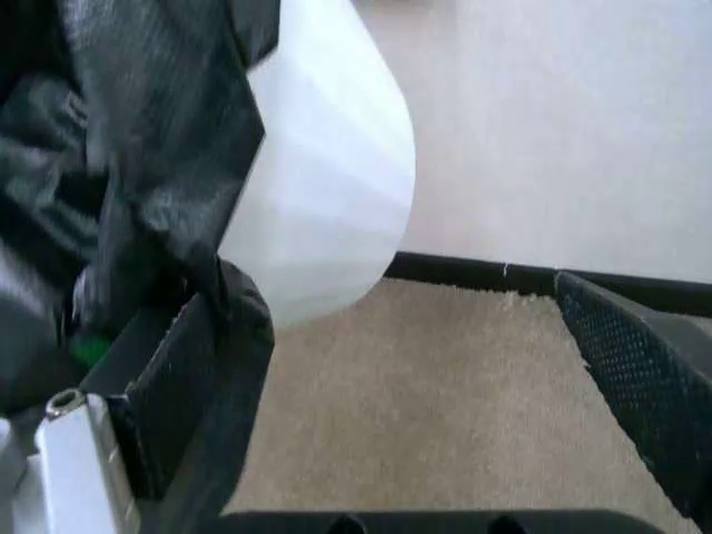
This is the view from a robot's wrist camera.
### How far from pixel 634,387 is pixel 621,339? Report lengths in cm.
0.9 centimetres

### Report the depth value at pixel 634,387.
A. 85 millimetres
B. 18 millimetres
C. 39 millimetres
A. 85 millimetres

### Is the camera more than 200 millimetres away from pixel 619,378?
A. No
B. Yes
A. No

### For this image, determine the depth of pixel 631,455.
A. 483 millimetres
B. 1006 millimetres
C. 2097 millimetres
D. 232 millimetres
A. 483 millimetres

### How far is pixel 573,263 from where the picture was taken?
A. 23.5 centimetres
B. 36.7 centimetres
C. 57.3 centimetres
C. 57.3 centimetres

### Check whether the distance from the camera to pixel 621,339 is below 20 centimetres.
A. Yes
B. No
A. Yes

